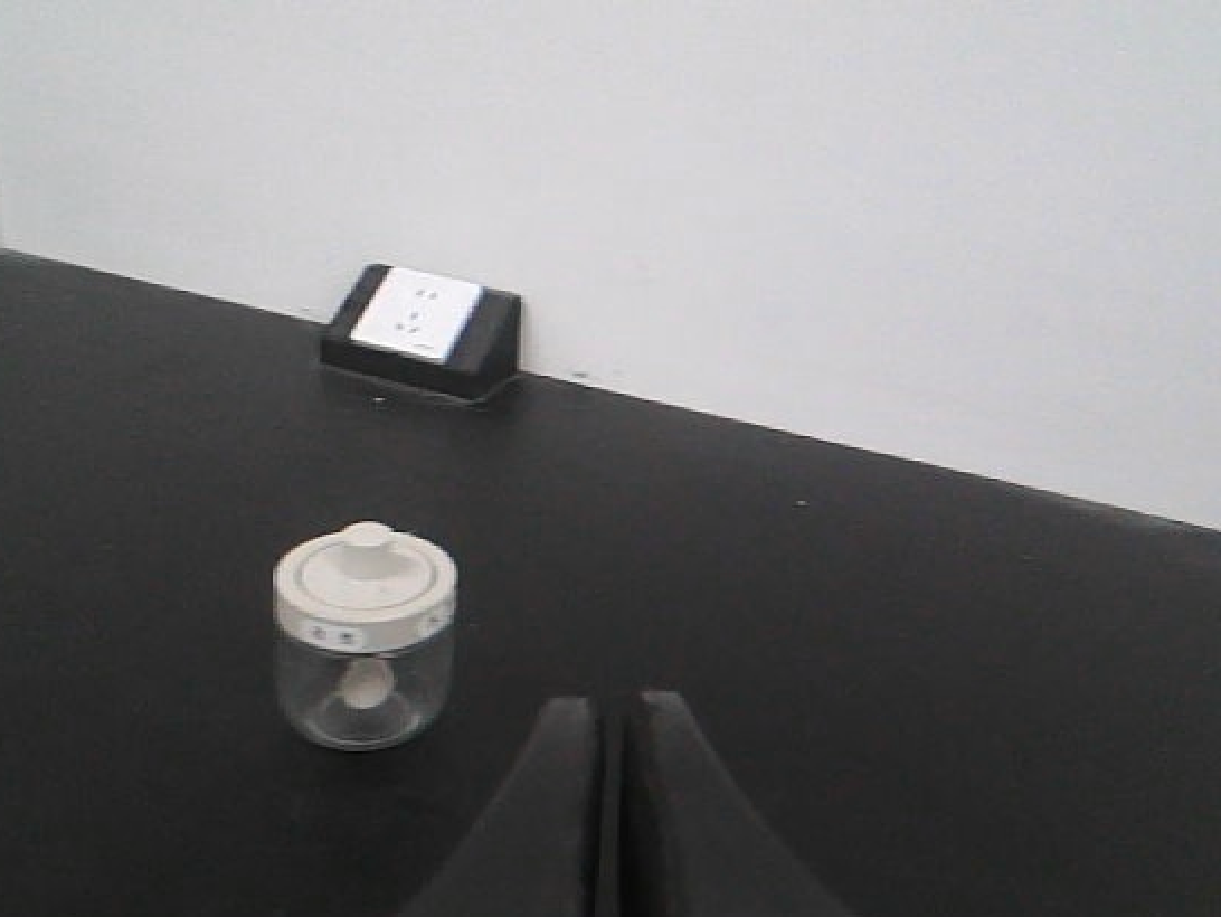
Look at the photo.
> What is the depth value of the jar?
The scene depth at the jar is 19.0 inches.
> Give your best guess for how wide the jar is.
Side to side, the width of the jar is about 3.0 inches.
